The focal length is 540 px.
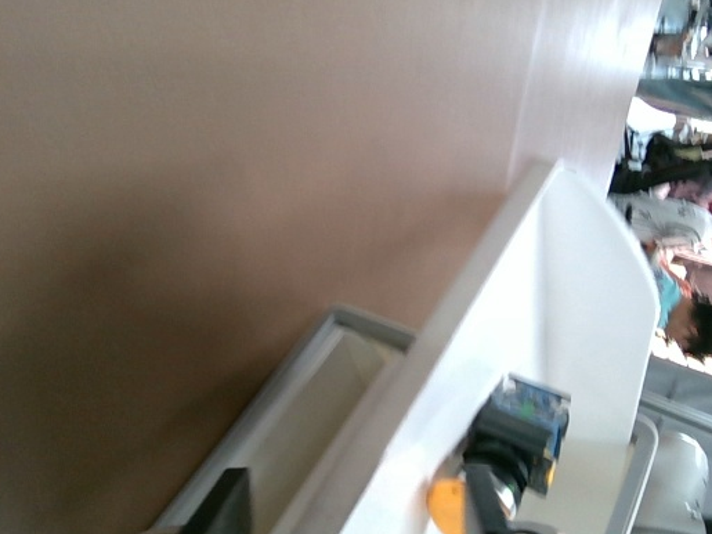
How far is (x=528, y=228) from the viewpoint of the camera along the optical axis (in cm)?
23.0

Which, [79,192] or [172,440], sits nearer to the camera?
[79,192]

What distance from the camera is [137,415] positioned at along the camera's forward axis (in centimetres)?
36.1

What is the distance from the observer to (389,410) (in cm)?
16.8

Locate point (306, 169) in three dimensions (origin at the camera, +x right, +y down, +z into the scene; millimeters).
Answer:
(-38, -75, 424)

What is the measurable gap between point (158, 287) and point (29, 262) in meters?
0.08

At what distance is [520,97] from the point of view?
736 mm

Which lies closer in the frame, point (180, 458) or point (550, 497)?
point (550, 497)

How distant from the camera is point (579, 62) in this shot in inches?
35.79

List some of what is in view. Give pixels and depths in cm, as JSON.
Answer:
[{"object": "drawer", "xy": [555, 298], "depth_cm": 28.6}, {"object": "button", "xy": [520, 440], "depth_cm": 23.2}]

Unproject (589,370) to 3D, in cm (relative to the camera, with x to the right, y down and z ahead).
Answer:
(14.4, 6.4, 31.9)

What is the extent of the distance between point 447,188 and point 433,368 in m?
0.48

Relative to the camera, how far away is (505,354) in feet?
0.83

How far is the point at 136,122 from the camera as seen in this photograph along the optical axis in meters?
0.30

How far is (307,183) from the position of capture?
1.409ft

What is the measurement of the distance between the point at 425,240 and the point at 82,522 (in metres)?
0.43

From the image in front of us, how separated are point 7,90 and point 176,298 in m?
0.15

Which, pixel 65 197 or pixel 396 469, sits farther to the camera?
pixel 65 197
